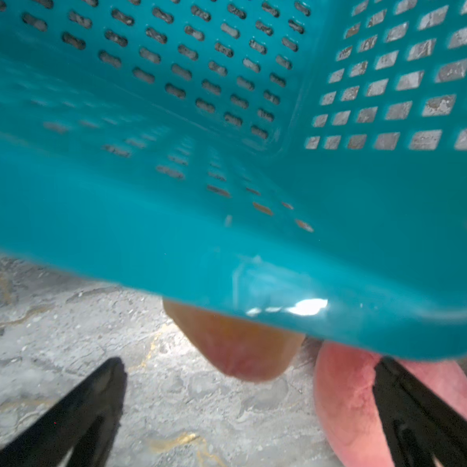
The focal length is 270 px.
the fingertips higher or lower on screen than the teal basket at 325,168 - lower
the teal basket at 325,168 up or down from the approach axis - up
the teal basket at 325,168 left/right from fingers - 3 cm to the right
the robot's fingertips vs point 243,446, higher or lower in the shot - higher
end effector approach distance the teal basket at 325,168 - 5 cm
